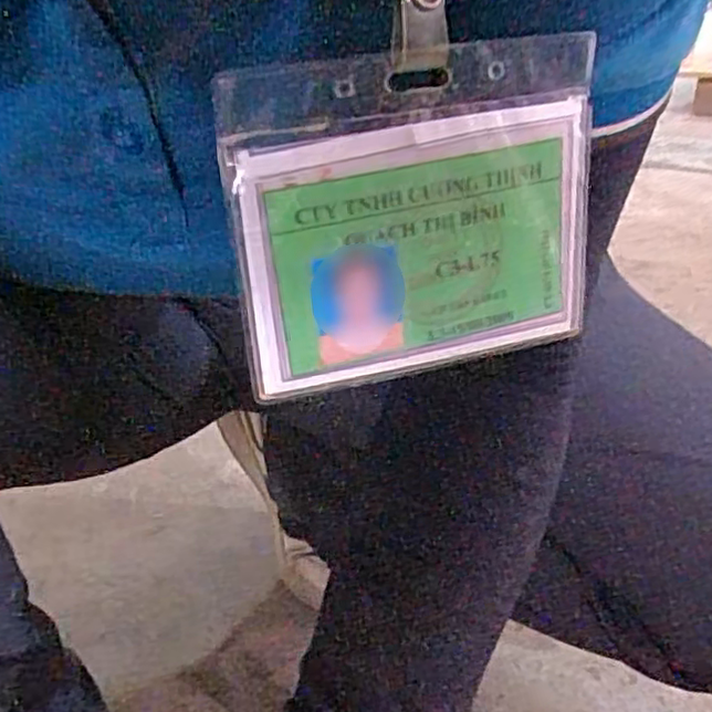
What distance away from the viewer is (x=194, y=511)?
66.4 centimetres

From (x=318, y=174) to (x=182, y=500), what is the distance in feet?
1.819

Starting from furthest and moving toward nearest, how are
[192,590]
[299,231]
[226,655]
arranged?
[192,590], [226,655], [299,231]

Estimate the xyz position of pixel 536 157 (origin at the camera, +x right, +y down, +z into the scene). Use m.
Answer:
(0.048, -0.052, 0.192)

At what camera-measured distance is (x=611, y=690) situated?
472 millimetres

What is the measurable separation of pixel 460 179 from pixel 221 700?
1.369 ft

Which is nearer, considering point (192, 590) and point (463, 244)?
point (463, 244)

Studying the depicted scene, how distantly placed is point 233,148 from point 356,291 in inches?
1.87

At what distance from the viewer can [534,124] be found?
0.620ft

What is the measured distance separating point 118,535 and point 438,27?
56.5cm

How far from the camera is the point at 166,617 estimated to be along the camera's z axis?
549 mm

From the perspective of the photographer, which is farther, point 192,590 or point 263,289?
point 192,590

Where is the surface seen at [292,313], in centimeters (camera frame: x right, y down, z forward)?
(-1.6, -1.1, 18.8)

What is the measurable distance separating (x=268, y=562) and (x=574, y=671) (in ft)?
0.801

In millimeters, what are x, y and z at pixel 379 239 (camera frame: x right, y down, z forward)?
(6, -30, 186)

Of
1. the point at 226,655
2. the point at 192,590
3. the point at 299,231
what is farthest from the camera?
the point at 192,590

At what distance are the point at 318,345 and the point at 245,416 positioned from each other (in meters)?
0.393

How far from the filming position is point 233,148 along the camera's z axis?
0.552 feet

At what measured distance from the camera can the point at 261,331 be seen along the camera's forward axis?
187 mm

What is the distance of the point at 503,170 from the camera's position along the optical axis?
0.190 meters

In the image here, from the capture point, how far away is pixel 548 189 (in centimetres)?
19.6

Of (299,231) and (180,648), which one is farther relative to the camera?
(180,648)

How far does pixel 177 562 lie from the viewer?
60.6 centimetres
